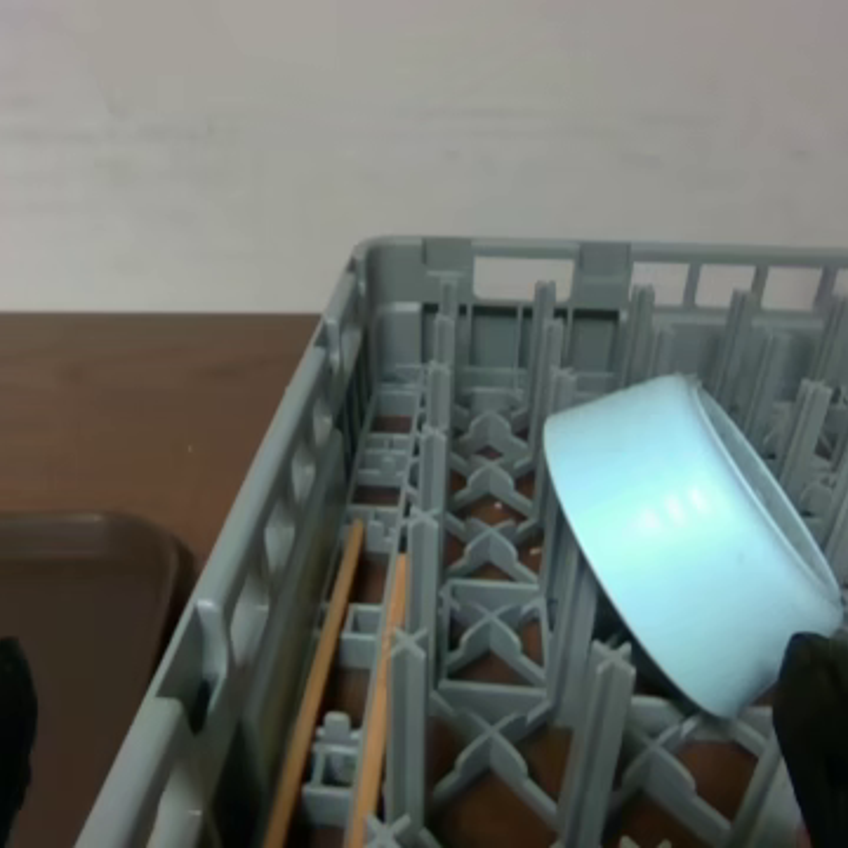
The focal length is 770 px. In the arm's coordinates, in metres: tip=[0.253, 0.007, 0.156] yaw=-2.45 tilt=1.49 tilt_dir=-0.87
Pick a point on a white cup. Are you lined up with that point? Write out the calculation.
White cup: at (696, 542)
Going straight down, the gripper lands: below the picture
Error right in the picture ≈ 0.086 m
Error up in the picture ≈ 0.112 m
Picture right, in the arm's axes = (cos(yaw), sin(yaw)) = (cos(-2.45), sin(-2.45)) = (-0.770, -0.638)
Picture up, in the arm's axes = (-sin(yaw), cos(yaw)) = (0.638, -0.770)
Move = error right * picture right + error up * picture up = 0.086 * (-0.770, -0.638) + 0.112 * (0.638, -0.770) = (0.005, -0.141) m
New position = tip + move = (0.253, 0.007) + (0.005, -0.141) = (0.258, -0.134) m
Distance to move = sqrt(0.005^2 + (-0.141)^2) = 0.141 m
Lined up (within 0.02 m)? 0.141 >= 0.02, so no
